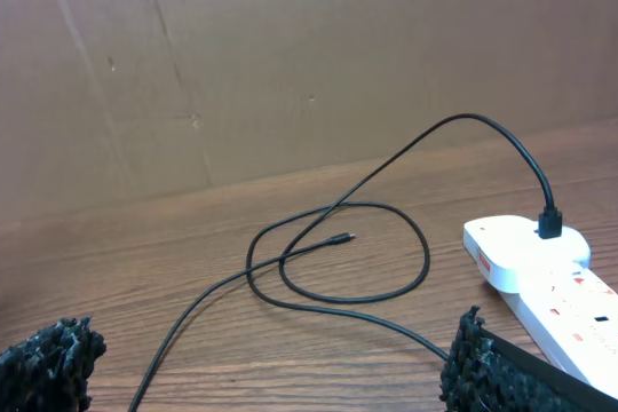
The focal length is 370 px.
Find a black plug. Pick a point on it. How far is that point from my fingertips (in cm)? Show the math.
Where the fingertips would meet: at (272, 340), depth ≈ 9.5 cm
Black plug: at (549, 218), depth ≈ 26.8 cm
Ahead = object depth − fingertip depth = 26.8 − 9.5 = 17.3 cm
Right of the fingertips ≈ 20.1 cm
Down from the fingertips ≈ -2.5 cm
Straight-line distance = √(ahead² + right² + down²) = √(17.3² + 20.1² + (-2.5)²) = 26.6 cm
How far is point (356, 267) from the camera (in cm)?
37.8
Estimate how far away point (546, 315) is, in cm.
25.4
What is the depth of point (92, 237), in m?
0.58
